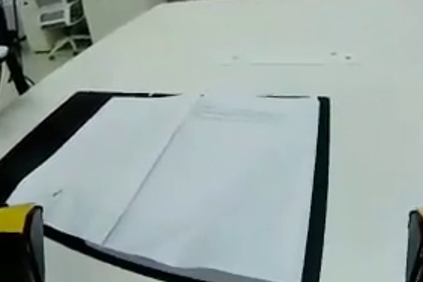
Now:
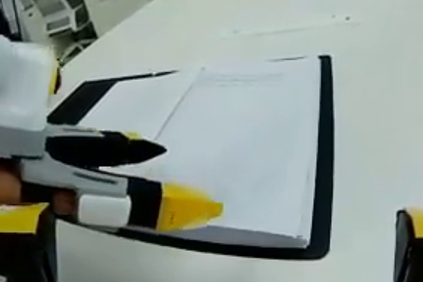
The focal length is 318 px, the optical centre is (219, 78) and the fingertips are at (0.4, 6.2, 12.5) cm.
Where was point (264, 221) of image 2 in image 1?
[256, 267]
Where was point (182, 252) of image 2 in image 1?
out of view
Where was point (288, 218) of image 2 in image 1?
[280, 264]
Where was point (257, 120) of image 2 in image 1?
[254, 160]
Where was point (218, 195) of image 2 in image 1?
[210, 236]
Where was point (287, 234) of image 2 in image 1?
[277, 281]
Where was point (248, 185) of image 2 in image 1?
[241, 228]
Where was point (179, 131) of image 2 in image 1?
[174, 163]
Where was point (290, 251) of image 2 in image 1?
out of view
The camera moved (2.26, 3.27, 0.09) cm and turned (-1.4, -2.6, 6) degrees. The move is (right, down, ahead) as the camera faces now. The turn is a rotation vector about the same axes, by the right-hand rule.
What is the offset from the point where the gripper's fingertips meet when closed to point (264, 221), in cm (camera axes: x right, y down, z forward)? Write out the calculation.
Same point in image 1: (256, 267)
Lens distortion: too large to triangulate
Depth by eye ≈ 22.6 cm
Right of the camera ≈ 3.5 cm
Down from the camera ≈ 11.0 cm
From the fingertips = (right, down, depth) - fingertips = (3.5, 11.0, 22.6) - (0.4, 6.2, 12.5) = (3.1, 4.8, 10.1) cm
If I closed now, would that point be between the fingertips? no
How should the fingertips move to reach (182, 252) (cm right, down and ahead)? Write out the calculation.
Same point in image 1: out of view, so can't triangulate
Depth by eye ≈ 23.3 cm
Right of the camera ≈ -3.0 cm
Down from the camera ≈ 14.3 cm
From the fingertips = (right, down, depth) - fingertips = (-3.0, 14.3, 23.3) - (0.4, 6.2, 12.5) = (-3.4, 8.1, 10.8) cm
If I closed now, would that point be between the fingertips? no
